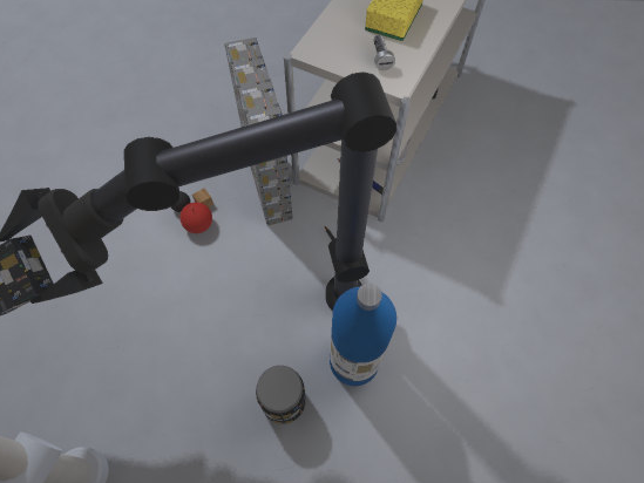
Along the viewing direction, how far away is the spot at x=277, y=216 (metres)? 1.000
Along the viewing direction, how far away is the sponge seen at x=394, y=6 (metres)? 0.769
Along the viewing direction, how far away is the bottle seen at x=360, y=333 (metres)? 0.654
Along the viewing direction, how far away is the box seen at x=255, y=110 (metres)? 0.767
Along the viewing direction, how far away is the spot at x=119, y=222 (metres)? 0.561
